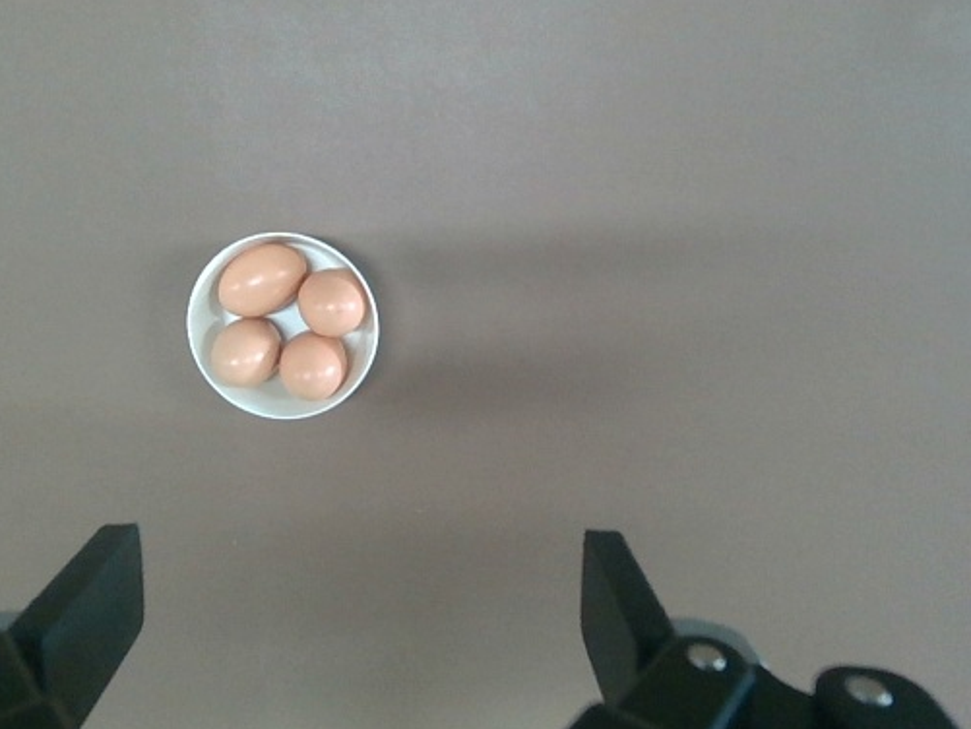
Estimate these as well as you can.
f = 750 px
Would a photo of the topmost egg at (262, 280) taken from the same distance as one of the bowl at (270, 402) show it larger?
No
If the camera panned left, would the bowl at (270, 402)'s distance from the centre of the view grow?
No
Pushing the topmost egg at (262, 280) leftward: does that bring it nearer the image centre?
No
